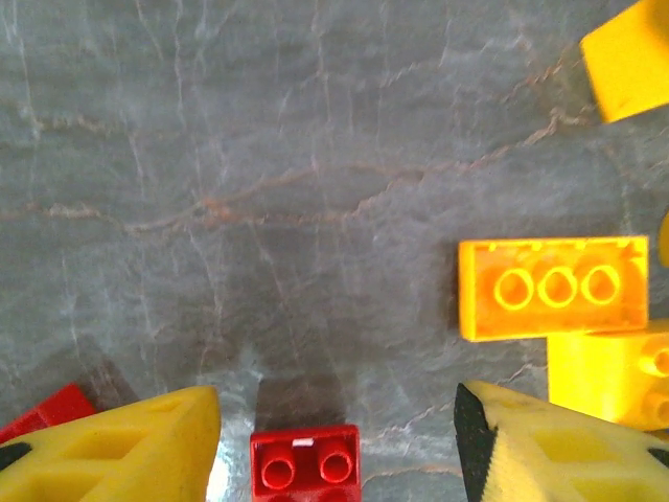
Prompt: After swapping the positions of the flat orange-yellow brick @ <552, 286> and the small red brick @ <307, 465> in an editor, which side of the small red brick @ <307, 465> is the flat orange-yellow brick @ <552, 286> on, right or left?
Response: left

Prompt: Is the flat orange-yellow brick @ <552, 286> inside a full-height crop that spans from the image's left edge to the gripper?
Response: no

